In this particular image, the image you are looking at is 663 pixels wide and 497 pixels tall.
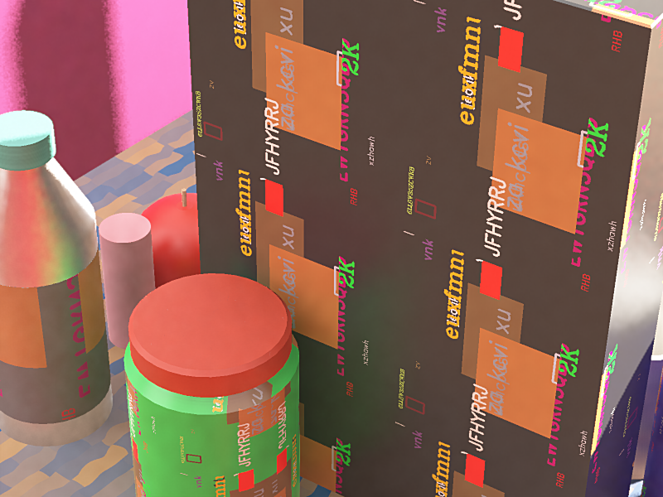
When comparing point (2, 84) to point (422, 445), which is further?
point (2, 84)

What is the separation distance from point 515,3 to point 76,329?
0.294m

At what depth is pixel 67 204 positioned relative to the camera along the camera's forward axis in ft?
2.413

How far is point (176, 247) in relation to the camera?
0.850 metres

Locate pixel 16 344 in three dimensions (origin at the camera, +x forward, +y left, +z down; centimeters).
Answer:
(75.9, 14.8, 4.5)

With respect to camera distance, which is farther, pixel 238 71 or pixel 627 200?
pixel 238 71

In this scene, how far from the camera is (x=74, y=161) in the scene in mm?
1520

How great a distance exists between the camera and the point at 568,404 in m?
0.657

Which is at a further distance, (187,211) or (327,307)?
(187,211)

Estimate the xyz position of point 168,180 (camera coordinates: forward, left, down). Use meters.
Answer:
(0.986, 0.100, -0.041)

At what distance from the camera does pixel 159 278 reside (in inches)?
33.74

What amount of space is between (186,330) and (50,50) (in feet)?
2.633

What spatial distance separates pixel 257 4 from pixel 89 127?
0.900 metres

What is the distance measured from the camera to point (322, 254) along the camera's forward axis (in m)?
0.693

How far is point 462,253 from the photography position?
648mm

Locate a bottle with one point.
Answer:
[48,294]

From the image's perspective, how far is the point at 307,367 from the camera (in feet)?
2.415

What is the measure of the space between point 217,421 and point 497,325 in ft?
0.405
